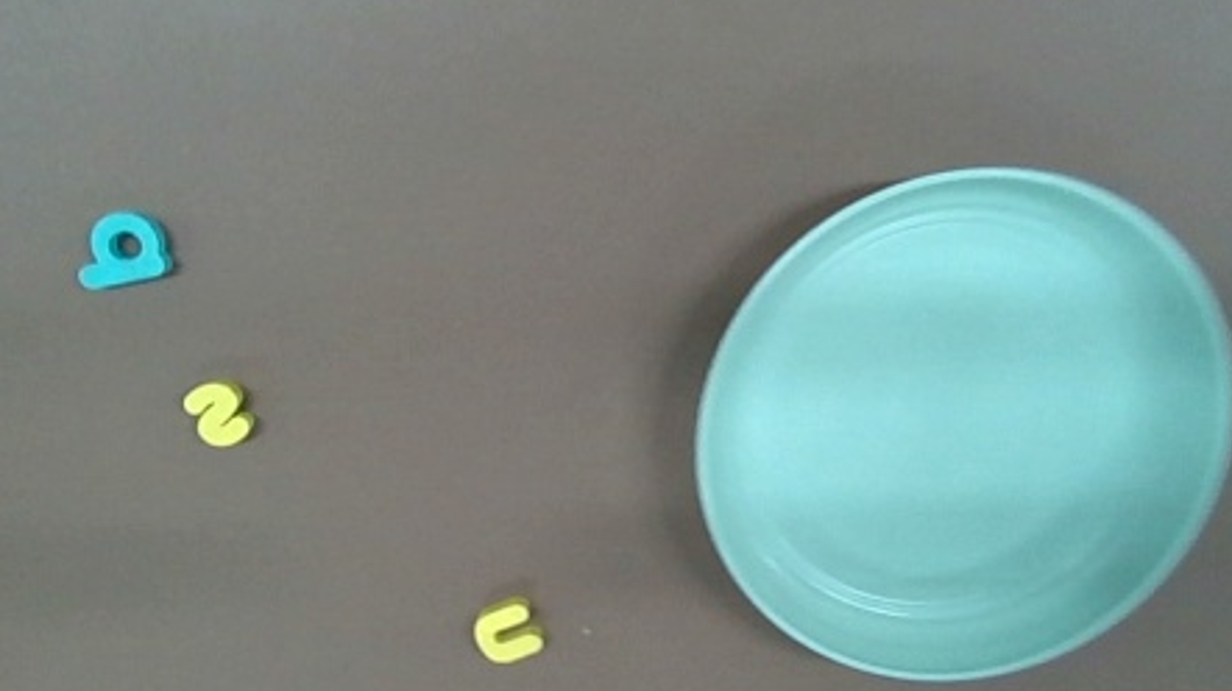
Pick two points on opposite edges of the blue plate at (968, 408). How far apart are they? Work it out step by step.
Actual size: about 19.7 cm
Edge pixels: (967, 171), (967, 675)
Size in the image = 675 - 171 = 504 px
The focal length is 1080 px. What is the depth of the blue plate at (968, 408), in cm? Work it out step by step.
Distance = focal length * actual size / size in the image = 1080 * 19.7 / 504 = 42.2 cm
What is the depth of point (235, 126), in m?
0.380
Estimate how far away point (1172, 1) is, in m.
0.373
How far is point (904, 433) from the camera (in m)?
0.415
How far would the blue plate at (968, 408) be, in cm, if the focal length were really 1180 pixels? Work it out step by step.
Distance = focal length * actual size / size in the image = 1180 * 19.7 / 504 = 46.1 cm
